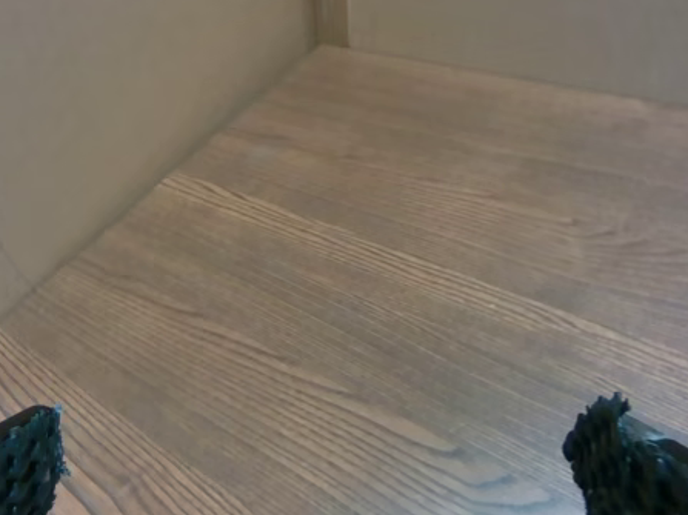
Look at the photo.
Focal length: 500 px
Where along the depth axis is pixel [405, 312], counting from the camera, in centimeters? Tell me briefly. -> Along the camera's viewing axis, pixel [405, 312] is 47.7 centimetres out.
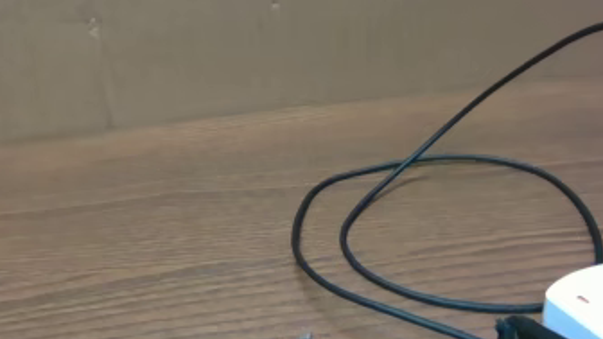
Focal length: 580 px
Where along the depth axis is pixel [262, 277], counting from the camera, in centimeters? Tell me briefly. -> Along the camera's viewing axis, pixel [262, 277] is 39.9 centimetres out.
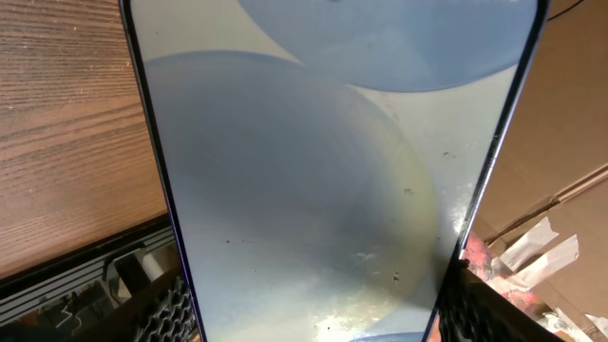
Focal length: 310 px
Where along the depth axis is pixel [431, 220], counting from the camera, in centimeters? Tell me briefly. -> Along the camera's viewing axis, pixel [431, 220] is 8.1 centimetres out.
